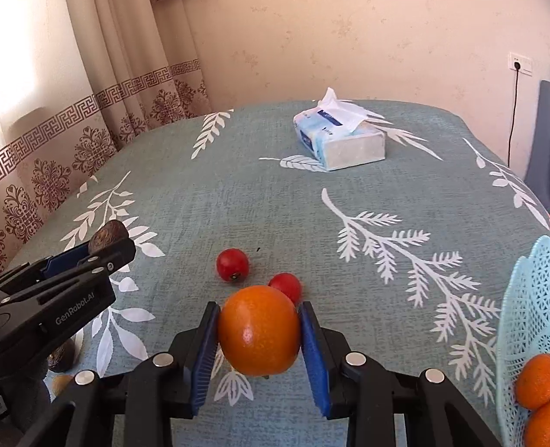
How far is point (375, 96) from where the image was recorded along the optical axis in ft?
3.246

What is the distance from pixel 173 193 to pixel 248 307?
0.289 m

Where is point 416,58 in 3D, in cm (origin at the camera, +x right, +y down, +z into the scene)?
(59.8, -69.5, 84.1)

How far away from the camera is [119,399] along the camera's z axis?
5.6 centimetres

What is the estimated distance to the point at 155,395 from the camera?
0.180 ft

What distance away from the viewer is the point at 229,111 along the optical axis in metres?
0.525

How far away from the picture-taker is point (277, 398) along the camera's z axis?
0.144 metres

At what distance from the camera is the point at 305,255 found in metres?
0.237

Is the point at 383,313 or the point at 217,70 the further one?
the point at 217,70

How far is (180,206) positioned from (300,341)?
266 millimetres

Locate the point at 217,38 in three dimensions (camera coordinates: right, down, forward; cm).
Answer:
(-22.4, -79.2, 91.4)

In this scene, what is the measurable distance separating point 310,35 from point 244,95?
0.396m

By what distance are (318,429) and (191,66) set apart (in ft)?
3.914

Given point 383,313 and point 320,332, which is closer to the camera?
point 320,332

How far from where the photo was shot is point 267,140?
0.434 metres

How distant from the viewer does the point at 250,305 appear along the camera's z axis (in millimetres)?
103

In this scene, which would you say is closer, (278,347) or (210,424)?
(278,347)

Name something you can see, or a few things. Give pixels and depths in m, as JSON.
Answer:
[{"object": "grey-green leaf-patterned tablecloth", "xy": [216, 175], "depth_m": 0.368}, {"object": "tissue box", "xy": [340, 141], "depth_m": 0.312}]
